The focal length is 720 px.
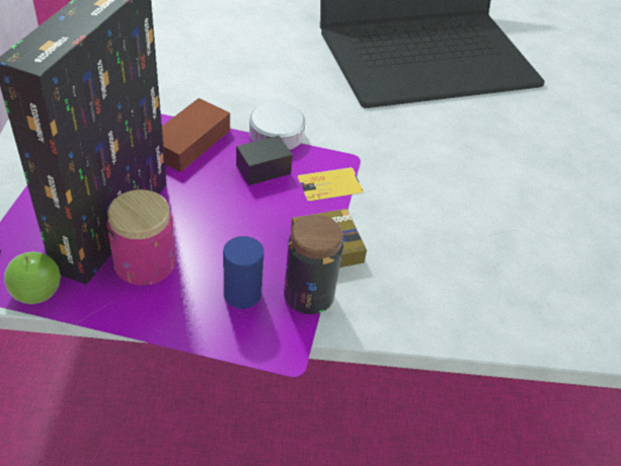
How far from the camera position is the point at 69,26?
0.725 meters

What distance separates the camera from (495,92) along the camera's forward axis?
124.3 cm

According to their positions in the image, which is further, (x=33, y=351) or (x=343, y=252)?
(x=33, y=351)

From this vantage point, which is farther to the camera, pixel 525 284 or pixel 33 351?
pixel 33 351

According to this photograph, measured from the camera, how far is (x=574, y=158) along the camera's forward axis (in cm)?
114.3

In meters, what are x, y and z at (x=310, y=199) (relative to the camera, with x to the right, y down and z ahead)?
(0.000, -0.048, 1.027)

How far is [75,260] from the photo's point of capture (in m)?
0.861

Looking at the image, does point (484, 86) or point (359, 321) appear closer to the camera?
point (359, 321)

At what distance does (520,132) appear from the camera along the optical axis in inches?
46.33

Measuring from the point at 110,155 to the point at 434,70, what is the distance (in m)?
0.640

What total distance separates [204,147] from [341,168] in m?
0.207

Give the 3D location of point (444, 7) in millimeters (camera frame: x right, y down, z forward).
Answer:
(254, -428, 1369)

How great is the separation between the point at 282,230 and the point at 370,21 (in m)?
0.549

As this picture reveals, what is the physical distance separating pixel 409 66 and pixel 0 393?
1015 mm

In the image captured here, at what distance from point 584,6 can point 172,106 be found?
0.892 meters

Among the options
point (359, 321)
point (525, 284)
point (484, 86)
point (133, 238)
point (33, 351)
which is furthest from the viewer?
point (33, 351)

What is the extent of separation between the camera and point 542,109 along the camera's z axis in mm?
1224

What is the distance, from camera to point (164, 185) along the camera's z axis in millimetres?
1015

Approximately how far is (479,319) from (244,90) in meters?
0.549

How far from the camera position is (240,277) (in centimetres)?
84.1

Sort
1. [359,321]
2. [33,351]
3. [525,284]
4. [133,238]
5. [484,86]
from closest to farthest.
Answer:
[133,238] → [359,321] → [525,284] → [484,86] → [33,351]

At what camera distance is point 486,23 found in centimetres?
137.9

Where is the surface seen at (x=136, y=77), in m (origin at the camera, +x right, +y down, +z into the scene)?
(-0.202, -0.180, 0.838)
